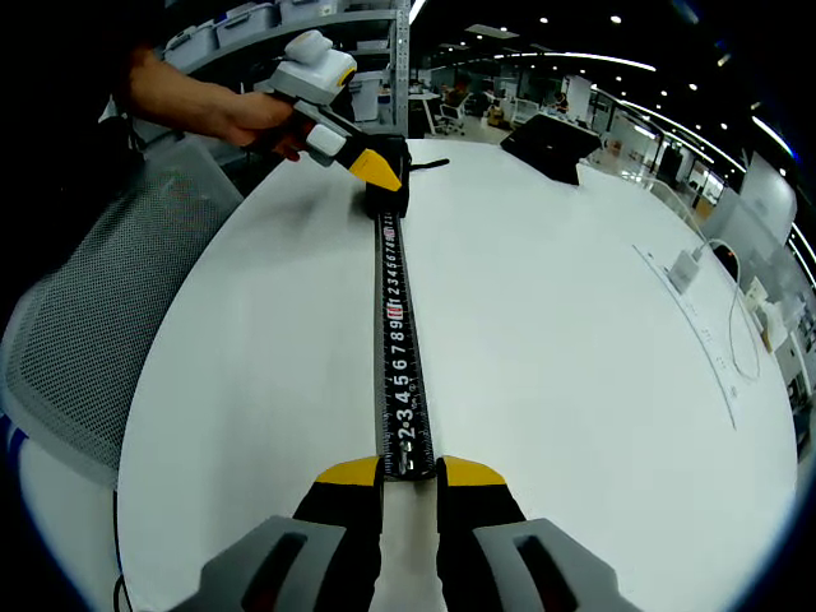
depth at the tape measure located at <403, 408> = 0.128 m
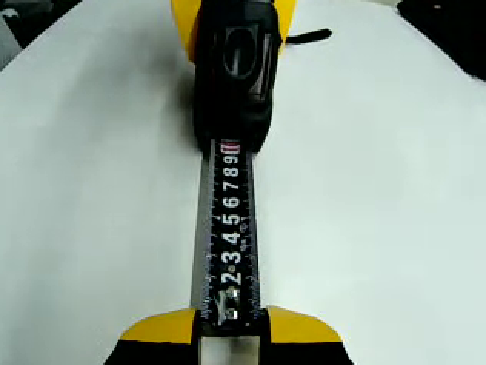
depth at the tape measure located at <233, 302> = 0.118 m
